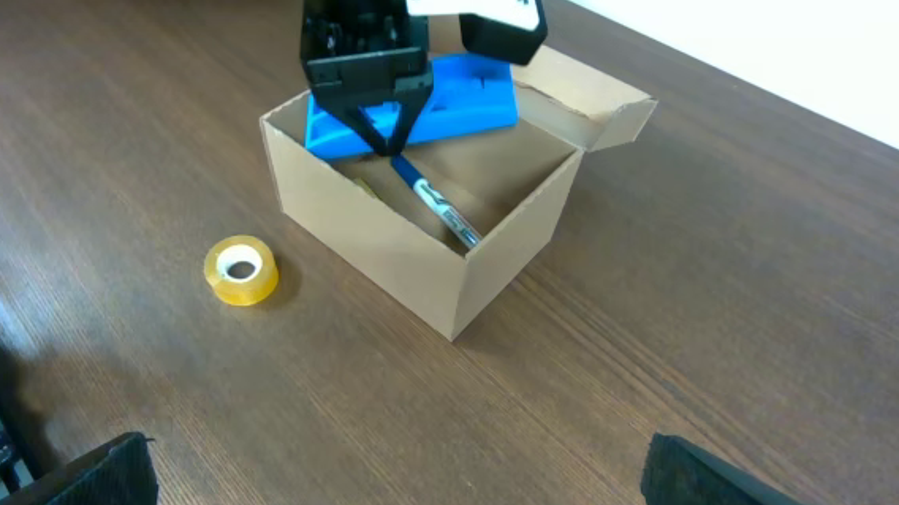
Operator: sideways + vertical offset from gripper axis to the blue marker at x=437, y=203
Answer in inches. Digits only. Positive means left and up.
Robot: (-1.0, -2.1)
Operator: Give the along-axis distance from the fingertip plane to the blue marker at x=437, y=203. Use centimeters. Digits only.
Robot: 33.2
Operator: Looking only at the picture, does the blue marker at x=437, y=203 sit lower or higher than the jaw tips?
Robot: higher
